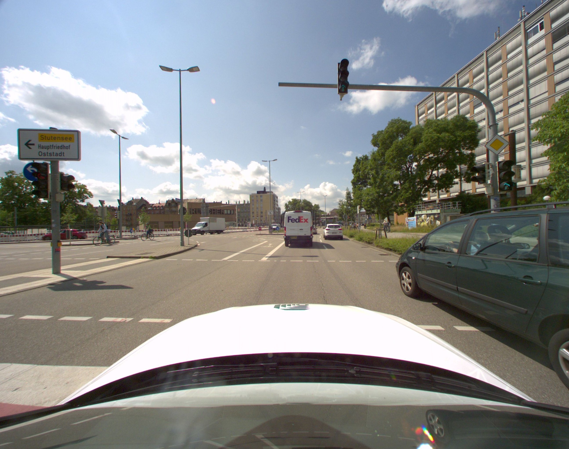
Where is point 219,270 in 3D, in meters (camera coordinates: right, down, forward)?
(-2.38, 1.60, 7.31)

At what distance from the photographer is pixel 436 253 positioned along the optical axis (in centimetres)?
368

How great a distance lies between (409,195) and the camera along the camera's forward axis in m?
33.2

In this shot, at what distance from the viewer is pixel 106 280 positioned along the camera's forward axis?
593cm

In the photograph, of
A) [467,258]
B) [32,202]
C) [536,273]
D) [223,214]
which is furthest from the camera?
[32,202]

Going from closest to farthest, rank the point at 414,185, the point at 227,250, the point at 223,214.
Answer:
the point at 227,250 < the point at 414,185 < the point at 223,214

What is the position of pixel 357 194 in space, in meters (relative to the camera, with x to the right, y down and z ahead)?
(13.52, -5.59, 41.73)

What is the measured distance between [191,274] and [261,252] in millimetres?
5779

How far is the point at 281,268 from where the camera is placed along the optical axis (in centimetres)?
775

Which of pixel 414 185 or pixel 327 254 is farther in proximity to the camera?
pixel 414 185

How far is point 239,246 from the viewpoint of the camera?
15.4 metres

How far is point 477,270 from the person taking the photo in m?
2.79

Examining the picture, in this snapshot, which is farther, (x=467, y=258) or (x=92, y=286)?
(x=92, y=286)

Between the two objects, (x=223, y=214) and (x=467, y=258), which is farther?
(x=223, y=214)

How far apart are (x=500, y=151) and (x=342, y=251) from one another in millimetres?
7807

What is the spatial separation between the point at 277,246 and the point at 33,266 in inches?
459

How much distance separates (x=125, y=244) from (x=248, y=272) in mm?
16828

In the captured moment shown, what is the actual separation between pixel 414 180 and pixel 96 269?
3830 centimetres

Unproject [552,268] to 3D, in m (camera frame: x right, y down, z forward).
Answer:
(2.50, 0.42, 2.01)

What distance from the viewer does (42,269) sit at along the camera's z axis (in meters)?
7.56

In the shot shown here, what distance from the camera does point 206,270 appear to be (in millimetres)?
7407

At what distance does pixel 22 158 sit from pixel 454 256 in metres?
11.6

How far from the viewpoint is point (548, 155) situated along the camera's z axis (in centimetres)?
820
